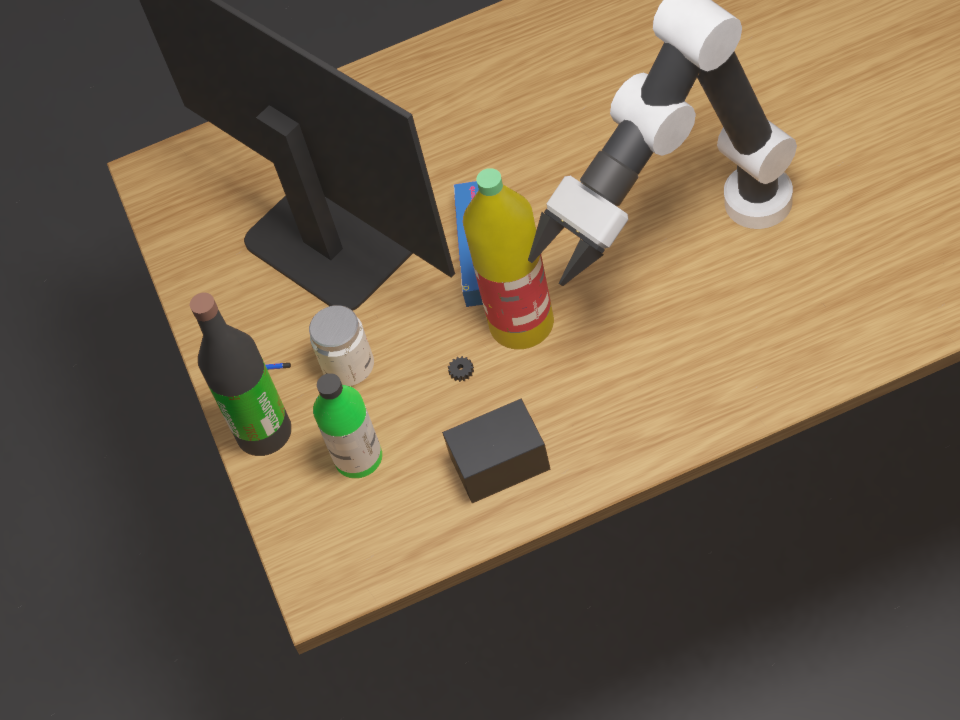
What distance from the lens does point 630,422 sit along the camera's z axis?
232.8cm

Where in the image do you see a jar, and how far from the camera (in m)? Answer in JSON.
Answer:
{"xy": [341, 344], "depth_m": 2.340}

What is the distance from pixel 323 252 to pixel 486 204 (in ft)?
1.32

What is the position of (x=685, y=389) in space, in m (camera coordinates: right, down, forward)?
(0.266, 0.038, 2.342)

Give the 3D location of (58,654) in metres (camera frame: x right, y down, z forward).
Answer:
(-0.722, 0.505, 3.107)

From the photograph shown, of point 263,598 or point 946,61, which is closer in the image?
point 946,61

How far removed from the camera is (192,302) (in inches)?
84.84

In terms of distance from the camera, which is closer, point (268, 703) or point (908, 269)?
point (908, 269)

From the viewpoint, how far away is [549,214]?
2.25 meters

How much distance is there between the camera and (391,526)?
2.30m

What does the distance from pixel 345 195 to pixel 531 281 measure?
0.28 meters

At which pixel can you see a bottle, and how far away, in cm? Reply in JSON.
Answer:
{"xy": [507, 264], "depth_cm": 225.3}

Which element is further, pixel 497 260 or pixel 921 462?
pixel 921 462

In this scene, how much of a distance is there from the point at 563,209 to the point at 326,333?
35.9 cm

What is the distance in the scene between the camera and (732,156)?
93.59 inches

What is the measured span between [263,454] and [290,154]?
0.39m

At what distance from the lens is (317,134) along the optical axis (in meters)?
2.30

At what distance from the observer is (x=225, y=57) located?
7.635 feet

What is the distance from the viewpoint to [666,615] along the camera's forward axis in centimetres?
298.2
